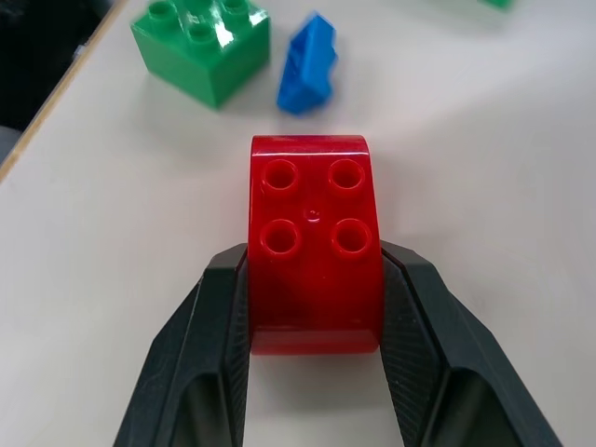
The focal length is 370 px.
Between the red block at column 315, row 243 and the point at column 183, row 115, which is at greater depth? point at column 183, row 115
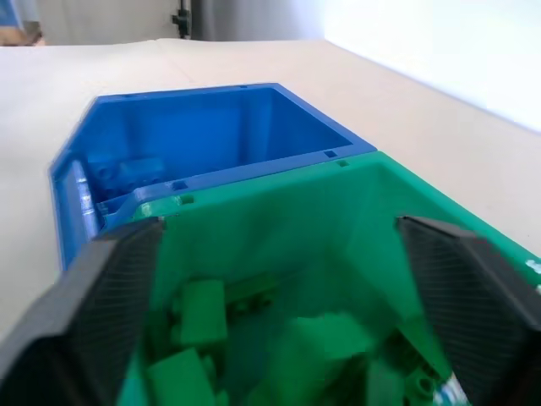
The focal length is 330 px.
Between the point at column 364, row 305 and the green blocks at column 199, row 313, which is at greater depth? point at column 364, row 305
